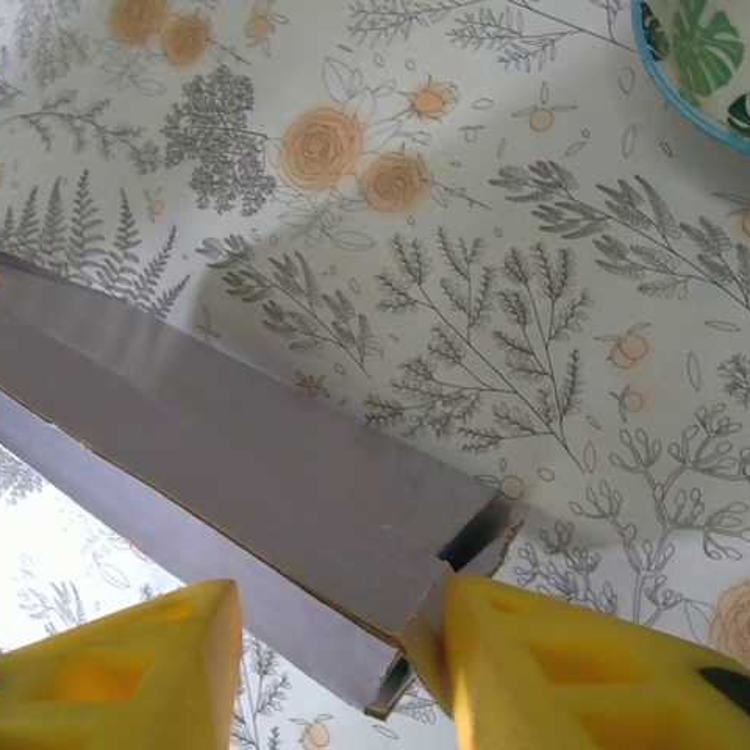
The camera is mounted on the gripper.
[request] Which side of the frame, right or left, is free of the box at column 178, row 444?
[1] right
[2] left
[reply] [1] right
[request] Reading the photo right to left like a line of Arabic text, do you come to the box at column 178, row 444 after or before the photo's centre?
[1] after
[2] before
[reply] [1] after
